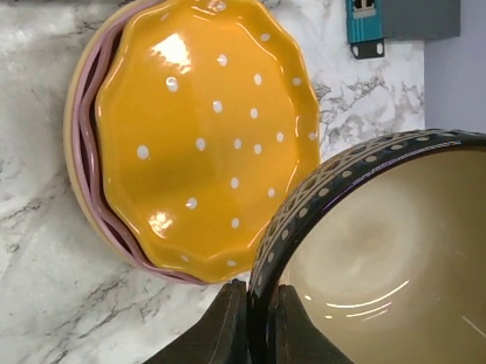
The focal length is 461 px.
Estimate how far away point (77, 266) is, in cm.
30.3
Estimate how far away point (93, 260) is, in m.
0.31
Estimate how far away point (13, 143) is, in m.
0.26
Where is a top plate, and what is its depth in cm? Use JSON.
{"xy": [203, 130], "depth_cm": 31.3}
